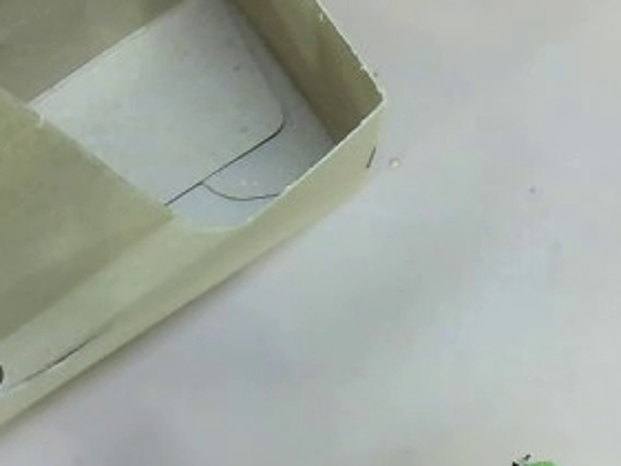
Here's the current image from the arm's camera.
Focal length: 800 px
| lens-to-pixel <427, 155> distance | 9.6in |
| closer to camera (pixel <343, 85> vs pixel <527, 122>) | pixel <343, 85> |
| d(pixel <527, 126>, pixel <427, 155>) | 1.3in |
